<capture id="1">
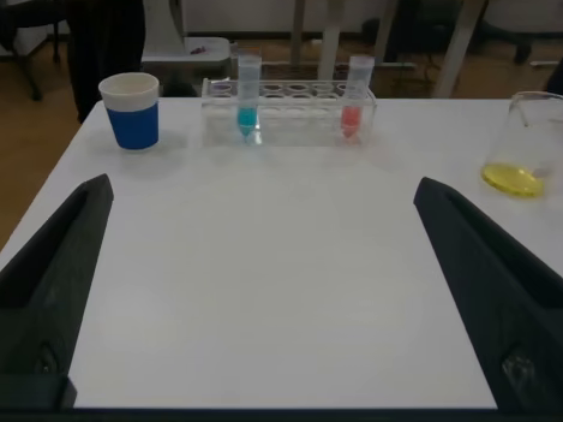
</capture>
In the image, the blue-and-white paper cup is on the left.
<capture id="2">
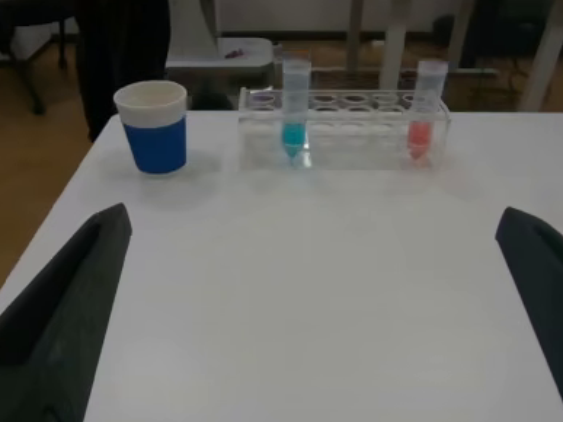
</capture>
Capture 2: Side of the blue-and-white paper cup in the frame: left.
